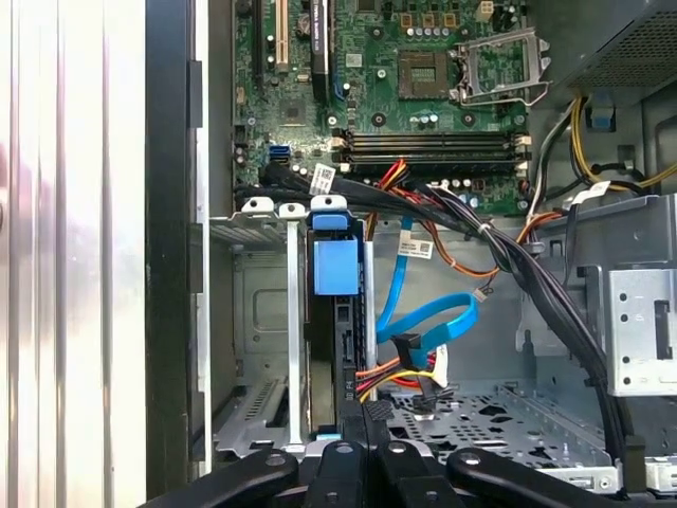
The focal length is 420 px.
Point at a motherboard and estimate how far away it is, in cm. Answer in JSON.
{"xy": [355, 87], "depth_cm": 35.1}
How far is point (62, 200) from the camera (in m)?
0.362
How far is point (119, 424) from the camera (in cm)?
35.6
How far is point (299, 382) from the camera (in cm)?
20.4
